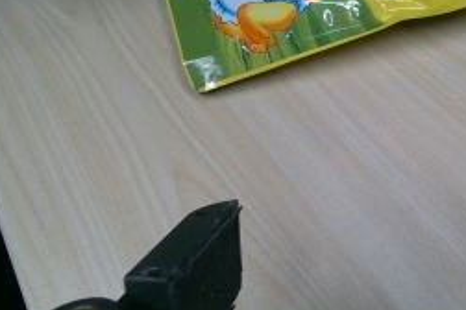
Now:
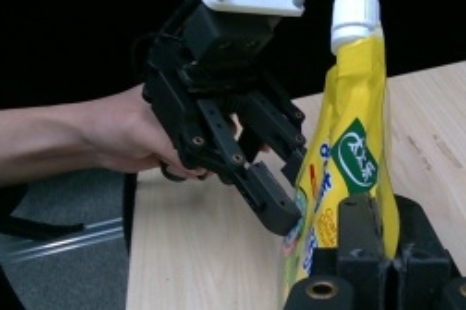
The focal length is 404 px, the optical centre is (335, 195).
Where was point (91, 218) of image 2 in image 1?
out of view
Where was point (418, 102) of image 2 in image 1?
out of view
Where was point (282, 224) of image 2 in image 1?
out of view
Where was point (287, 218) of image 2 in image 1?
out of view
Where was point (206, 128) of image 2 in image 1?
out of view
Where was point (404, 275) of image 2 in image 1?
on the gripper
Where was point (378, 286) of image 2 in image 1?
on the gripper
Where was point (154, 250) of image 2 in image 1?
out of view
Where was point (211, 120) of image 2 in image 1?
out of view
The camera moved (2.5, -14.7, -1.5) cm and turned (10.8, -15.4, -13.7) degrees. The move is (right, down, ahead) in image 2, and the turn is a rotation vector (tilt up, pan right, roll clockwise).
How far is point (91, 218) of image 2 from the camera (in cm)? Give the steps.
In image 1: out of view, so can't triangulate
Depth ≈ 124.0 cm
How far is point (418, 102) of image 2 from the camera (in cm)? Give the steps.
In image 1: out of view, so can't triangulate
Depth ≈ 43.1 cm
